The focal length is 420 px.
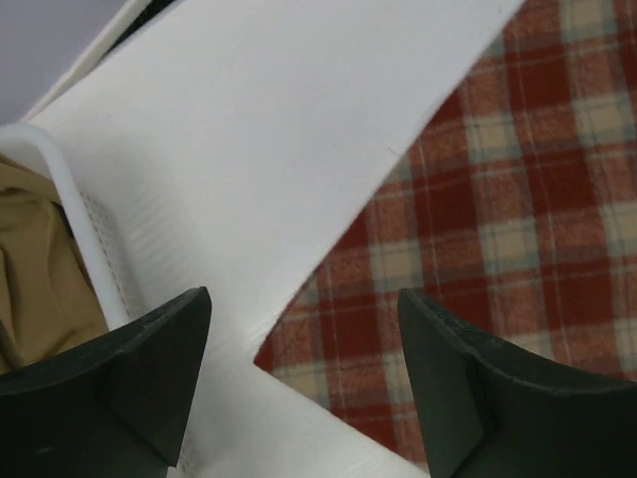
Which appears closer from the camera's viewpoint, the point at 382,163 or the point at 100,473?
the point at 100,473

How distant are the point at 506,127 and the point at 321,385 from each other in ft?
0.87

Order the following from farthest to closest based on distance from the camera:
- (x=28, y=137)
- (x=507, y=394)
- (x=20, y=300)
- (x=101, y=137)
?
(x=101, y=137) → (x=20, y=300) → (x=28, y=137) → (x=507, y=394)

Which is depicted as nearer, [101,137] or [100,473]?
[100,473]

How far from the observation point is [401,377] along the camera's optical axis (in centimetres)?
34.3

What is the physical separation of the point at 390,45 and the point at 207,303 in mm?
307

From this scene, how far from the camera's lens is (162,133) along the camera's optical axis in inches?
15.36

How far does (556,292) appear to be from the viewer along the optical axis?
0.32 meters

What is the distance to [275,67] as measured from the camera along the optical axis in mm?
380

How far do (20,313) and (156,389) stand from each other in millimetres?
309

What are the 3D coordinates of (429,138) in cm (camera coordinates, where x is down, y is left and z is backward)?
(-8.4, -9.3, -35.3)

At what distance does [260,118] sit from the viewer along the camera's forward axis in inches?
14.89

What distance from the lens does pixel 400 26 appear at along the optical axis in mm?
367

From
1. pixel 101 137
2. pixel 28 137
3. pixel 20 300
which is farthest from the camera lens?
pixel 101 137

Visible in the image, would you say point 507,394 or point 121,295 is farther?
point 121,295

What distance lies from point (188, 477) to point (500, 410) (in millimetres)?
309

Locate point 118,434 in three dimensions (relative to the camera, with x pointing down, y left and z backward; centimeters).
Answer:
(4.0, 4.1, -8.3)

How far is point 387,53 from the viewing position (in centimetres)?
36.7

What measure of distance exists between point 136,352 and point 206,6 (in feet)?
1.29

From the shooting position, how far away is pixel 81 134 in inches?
15.81

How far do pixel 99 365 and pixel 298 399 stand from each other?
0.30 metres

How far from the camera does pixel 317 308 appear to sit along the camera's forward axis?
0.36 metres

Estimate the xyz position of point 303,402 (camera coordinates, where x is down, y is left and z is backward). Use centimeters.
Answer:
(14.1, 1.3, -35.4)
